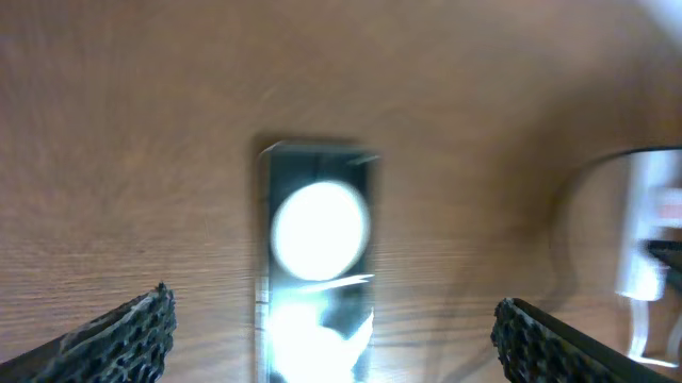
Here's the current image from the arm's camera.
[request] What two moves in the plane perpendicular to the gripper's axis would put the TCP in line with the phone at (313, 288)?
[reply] Left: 1.5 cm and down: 6.0 cm.
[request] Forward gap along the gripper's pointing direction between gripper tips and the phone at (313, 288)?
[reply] ~7.7 cm.
